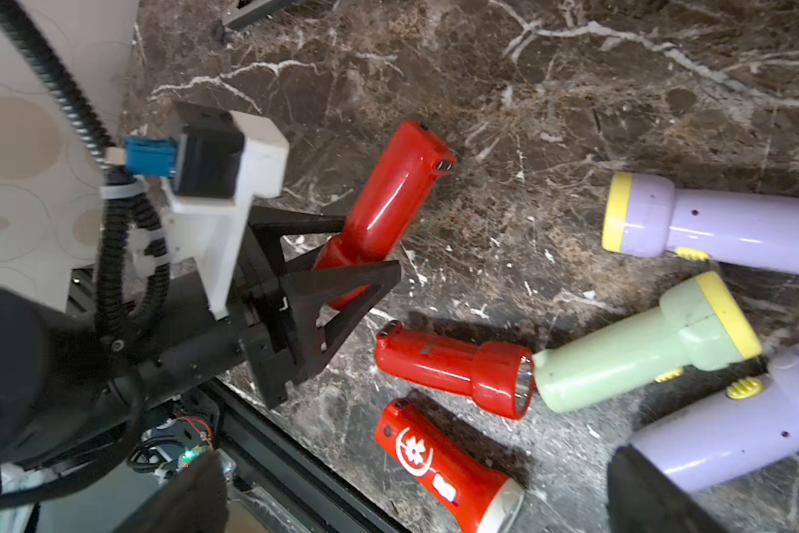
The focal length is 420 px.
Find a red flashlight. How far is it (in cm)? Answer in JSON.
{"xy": [477, 493], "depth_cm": 28.3}
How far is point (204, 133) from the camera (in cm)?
17.0
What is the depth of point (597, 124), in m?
0.289
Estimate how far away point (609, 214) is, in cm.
24.3
